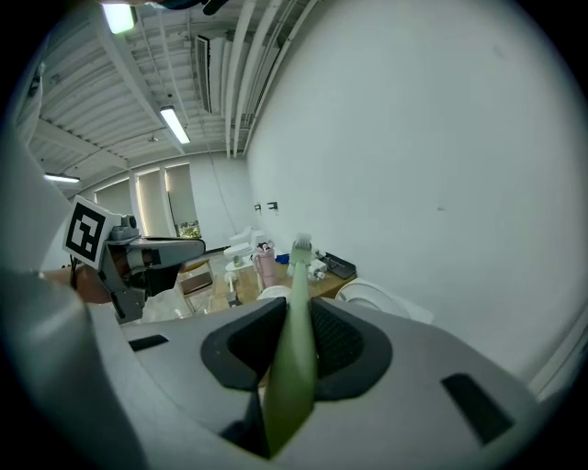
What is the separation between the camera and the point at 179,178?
10.178 feet

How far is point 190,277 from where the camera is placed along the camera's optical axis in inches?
52.33

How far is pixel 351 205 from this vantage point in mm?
710

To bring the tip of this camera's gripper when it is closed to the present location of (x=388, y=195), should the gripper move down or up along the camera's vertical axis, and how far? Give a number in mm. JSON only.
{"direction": "up", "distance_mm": 205}

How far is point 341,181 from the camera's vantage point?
0.74 m

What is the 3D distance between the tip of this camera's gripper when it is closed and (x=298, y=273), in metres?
0.05

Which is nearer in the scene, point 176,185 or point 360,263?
point 360,263

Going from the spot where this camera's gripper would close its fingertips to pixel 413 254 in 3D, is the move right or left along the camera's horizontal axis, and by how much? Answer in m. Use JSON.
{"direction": "right", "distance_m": 0.469}

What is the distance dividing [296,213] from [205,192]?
3.34 metres

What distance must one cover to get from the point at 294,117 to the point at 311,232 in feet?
3.34

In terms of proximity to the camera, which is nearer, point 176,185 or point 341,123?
point 341,123

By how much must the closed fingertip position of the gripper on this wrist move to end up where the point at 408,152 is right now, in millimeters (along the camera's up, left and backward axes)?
(341, -415, -278)

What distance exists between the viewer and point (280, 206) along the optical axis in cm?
172.4

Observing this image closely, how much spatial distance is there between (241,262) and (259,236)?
0.93 meters

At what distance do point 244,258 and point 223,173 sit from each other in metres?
3.01

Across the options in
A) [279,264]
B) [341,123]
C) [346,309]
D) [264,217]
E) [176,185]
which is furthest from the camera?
[176,185]

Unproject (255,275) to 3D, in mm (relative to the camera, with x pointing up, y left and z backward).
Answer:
(-301, 275, -894)

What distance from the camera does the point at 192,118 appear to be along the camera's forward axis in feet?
5.83

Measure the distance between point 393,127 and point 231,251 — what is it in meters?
2.35

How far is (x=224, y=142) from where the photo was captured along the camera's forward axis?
3.13 metres

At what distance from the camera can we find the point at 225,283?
821 millimetres

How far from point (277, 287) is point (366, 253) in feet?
1.59

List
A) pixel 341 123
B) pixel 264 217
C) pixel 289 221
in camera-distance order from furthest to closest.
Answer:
pixel 264 217 > pixel 289 221 > pixel 341 123

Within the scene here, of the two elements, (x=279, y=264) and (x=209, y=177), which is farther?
(x=209, y=177)

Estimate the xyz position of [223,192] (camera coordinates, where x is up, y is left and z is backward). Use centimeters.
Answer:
(109.0, 202.3, -352.1)

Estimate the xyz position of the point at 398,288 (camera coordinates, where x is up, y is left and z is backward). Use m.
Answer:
(-0.262, -0.464, -0.525)

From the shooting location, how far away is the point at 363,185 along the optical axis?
24.07 inches
